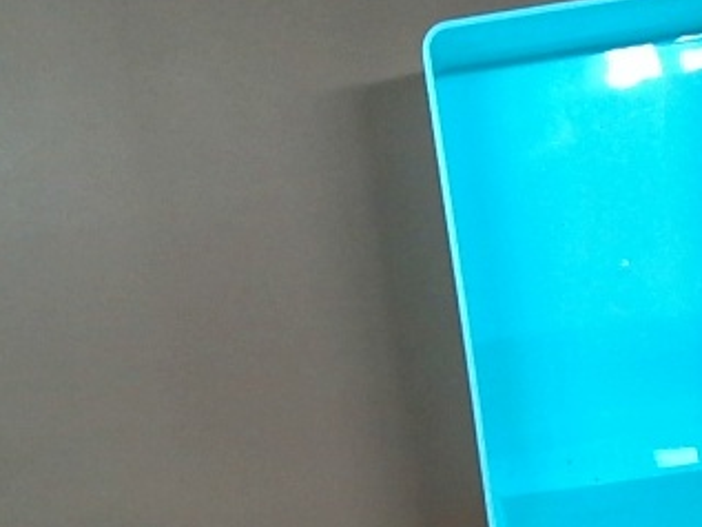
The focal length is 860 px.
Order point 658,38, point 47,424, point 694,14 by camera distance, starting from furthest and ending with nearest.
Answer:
point 47,424 > point 658,38 > point 694,14

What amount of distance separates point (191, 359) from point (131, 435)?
2.71 inches

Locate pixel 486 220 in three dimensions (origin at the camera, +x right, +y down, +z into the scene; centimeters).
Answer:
(9.1, -2.8, 57.8)

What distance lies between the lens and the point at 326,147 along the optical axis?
57.9 centimetres

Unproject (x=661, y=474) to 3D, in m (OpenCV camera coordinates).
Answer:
(0.214, 0.147, 0.584)

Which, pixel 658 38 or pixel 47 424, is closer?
pixel 658 38

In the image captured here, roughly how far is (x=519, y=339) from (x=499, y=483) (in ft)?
0.334

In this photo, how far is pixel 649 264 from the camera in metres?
0.576

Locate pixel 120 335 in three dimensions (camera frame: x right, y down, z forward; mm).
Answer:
(-159, 50, 592)

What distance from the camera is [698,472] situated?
1.890 ft

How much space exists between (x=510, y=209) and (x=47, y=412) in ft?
1.147

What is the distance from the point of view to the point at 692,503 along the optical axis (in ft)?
1.749

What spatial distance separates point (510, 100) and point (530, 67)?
0.082ft

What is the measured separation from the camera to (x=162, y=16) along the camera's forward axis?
577mm

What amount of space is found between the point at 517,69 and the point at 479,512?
0.994ft

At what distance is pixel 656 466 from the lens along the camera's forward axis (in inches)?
23.00

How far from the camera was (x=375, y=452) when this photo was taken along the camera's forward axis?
59.1cm

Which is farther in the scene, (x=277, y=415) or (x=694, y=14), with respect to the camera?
(x=277, y=415)

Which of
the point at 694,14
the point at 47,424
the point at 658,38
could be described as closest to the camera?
the point at 694,14

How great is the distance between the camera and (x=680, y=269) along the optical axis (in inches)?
22.66

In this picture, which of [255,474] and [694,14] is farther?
[255,474]

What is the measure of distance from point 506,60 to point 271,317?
23.1 cm

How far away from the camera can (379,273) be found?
0.583 metres
